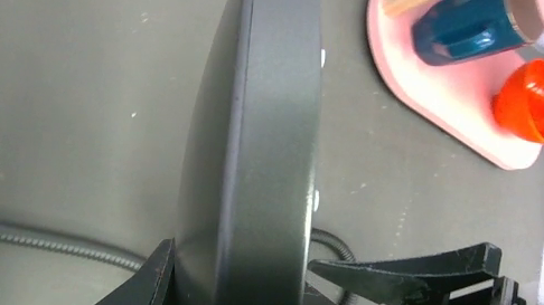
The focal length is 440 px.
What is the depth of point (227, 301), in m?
0.072
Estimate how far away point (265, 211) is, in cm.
7.2
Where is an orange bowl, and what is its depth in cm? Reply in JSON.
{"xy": [527, 107], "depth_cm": 54.0}
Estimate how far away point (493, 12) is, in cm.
42.2
